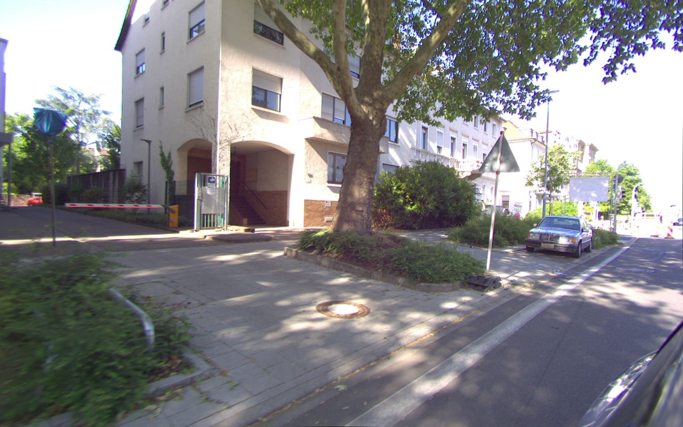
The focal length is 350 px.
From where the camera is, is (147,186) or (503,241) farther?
(147,186)

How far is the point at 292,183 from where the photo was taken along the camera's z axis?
60.4ft

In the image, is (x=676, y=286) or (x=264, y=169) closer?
(x=676, y=286)

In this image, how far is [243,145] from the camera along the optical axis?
18972 mm

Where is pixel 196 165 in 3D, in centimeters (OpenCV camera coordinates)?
(-806, -244, 2028)

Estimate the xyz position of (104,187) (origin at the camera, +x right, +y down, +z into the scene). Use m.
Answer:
(-16.82, -1.54, 25.55)

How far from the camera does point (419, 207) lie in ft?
60.6

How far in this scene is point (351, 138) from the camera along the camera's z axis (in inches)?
334

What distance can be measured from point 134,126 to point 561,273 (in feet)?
79.4

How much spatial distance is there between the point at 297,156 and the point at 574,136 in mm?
71957

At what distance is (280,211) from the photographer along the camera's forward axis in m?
19.3

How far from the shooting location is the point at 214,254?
8.67 metres

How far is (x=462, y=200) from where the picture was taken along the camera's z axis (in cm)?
2161

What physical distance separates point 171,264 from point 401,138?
67.7ft

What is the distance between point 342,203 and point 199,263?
3.45 metres

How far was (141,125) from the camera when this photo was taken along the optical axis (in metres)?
21.5

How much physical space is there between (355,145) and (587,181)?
67.2ft

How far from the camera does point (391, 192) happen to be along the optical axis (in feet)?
62.8

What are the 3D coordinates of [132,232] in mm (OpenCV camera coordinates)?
(-7534, 808, 13044)

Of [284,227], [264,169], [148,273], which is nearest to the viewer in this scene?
[148,273]

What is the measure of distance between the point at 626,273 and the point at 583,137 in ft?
262

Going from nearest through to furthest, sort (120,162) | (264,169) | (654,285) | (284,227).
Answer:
(654,285)
(284,227)
(264,169)
(120,162)

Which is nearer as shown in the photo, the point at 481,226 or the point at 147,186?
the point at 481,226
